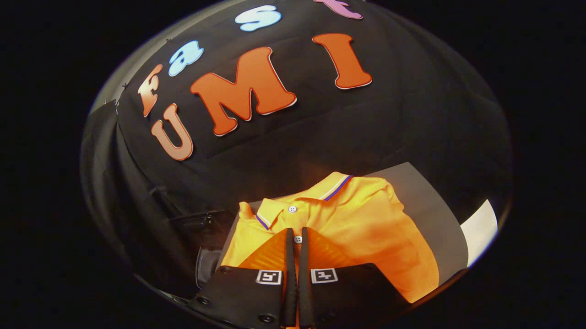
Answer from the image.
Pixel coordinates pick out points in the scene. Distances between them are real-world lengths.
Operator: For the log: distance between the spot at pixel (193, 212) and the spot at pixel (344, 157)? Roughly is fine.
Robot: About 43 in, straight-line.
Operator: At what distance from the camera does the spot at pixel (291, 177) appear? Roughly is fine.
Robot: Approximately 28 in.
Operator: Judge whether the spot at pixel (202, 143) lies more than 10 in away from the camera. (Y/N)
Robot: Y
